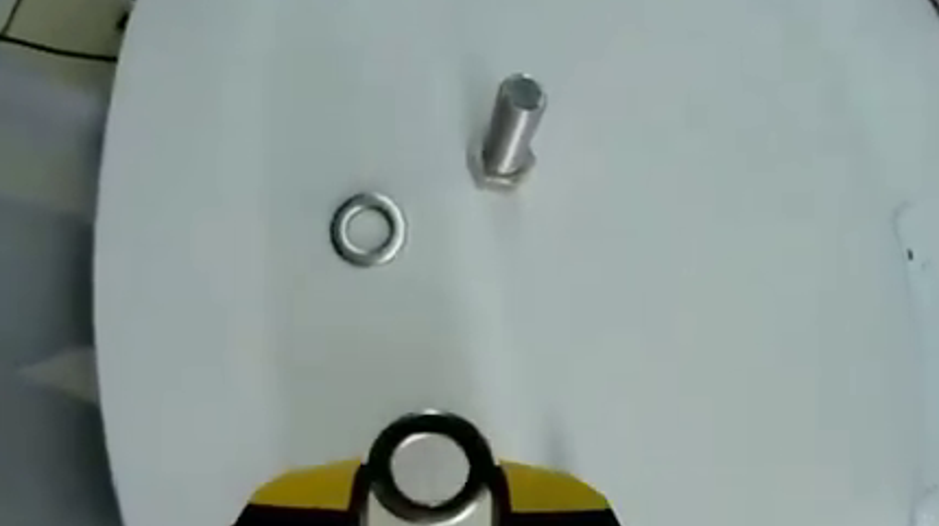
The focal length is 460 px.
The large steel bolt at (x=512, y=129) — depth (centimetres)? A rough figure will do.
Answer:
17 cm from the camera.
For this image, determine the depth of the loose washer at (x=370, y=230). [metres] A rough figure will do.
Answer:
About 0.22 m from the camera.
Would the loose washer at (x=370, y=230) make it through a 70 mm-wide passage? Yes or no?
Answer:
yes
